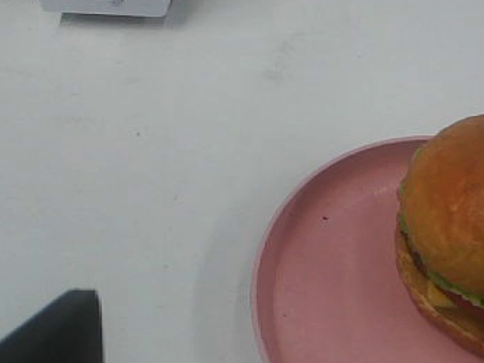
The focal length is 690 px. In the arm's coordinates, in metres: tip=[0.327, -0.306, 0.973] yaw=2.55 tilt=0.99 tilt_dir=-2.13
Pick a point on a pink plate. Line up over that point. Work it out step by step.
Pink plate: at (335, 321)
Going straight down, the gripper lands: below the picture
Offset right in the picture ≈ 0.010 m
Offset up in the picture ≈ 0.100 m
Picture right, in the arm's axes = (cos(yaw), sin(yaw)) = (cos(2.55), sin(2.55)) = (-0.830, 0.558)
Picture up, in the arm's axes = (-sin(yaw), cos(yaw)) = (-0.558, -0.830)
Move = offset right × picture right + offset up × picture up = 0.010 × (-0.830, 0.558) + 0.100 × (-0.558, -0.830) = (-0.064, -0.077) m
Target = tip + move = (0.327, -0.306) + (-0.064, -0.077) = (0.263, -0.383) m
Length of the move = √((-0.064)² + (-0.077)²) = 0.100 m
Lined up before the move (within 0.02 m)? 0.100 ≥ 0.02, so no
